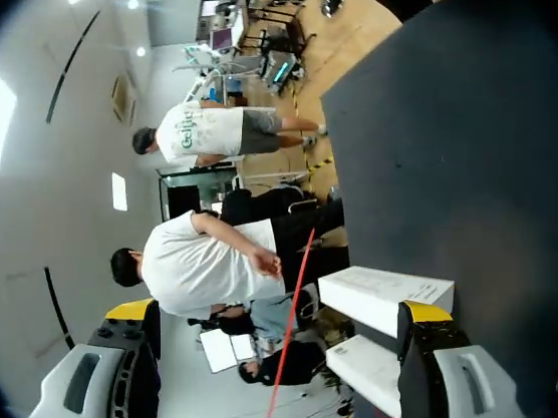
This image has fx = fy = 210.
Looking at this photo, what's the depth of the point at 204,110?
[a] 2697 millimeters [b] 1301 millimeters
[b] 1301 millimeters
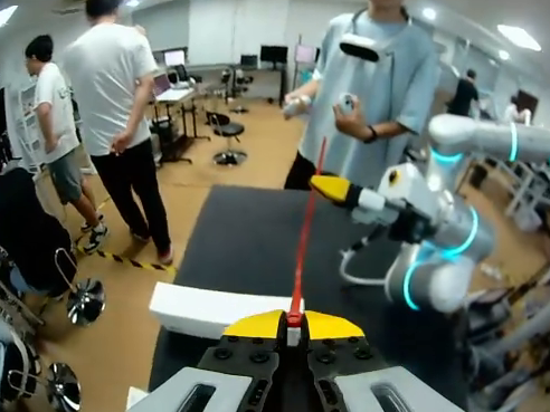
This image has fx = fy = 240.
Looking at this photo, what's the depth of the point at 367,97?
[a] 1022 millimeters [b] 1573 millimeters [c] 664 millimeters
[c] 664 millimeters
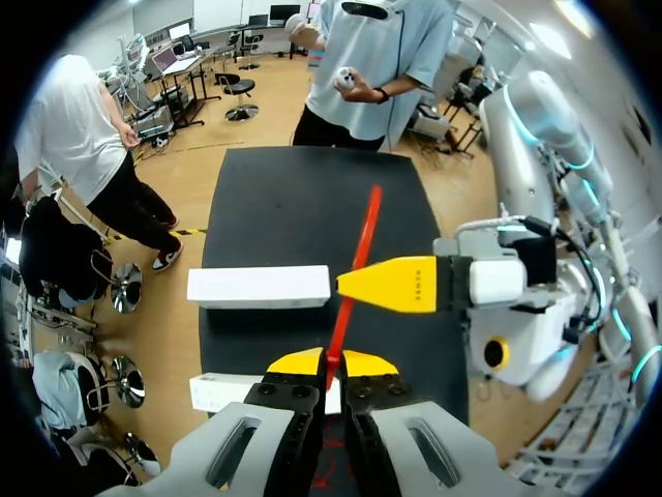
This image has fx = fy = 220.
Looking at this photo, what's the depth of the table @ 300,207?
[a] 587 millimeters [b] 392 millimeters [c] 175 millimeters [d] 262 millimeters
[a] 587 millimeters
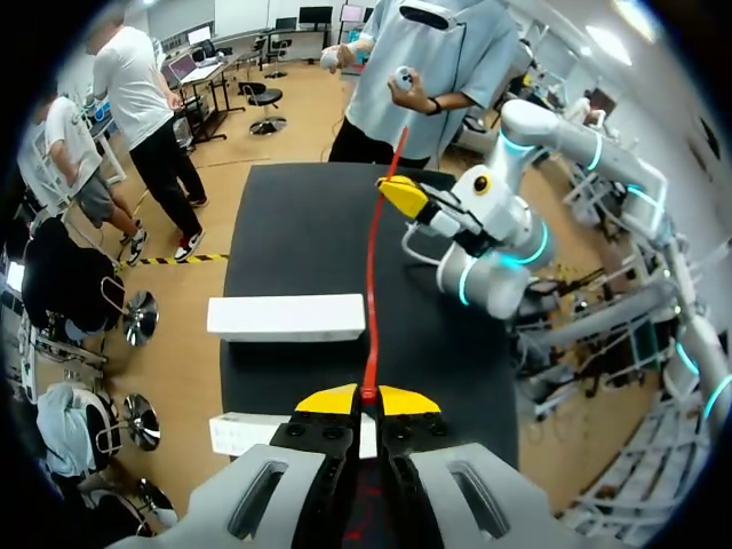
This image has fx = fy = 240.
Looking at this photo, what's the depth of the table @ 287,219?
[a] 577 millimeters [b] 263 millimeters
[a] 577 millimeters
